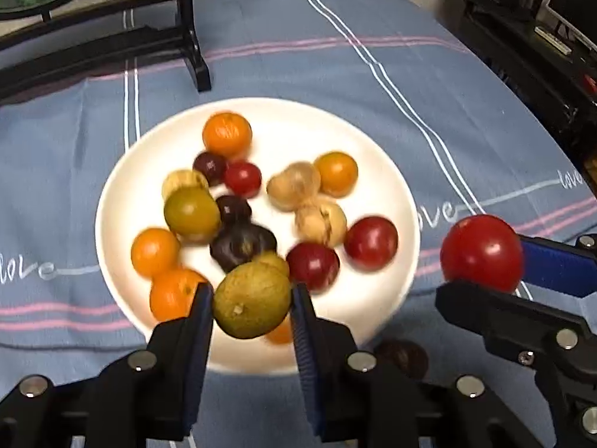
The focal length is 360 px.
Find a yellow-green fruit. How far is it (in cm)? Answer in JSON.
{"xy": [252, 301], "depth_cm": 11.1}
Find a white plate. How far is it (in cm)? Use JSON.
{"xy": [375, 156], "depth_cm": 31.2}
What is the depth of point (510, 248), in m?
0.096
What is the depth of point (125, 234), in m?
0.275
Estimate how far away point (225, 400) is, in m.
0.219
